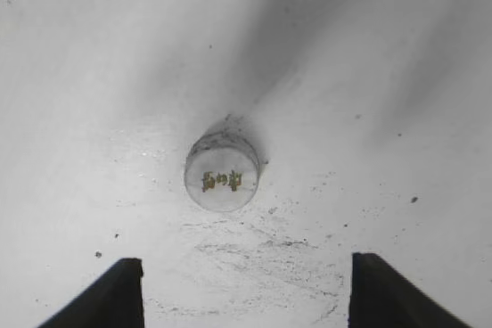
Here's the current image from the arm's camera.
the cap at (x=222, y=173) from gripper fingertips: 0.06 meters
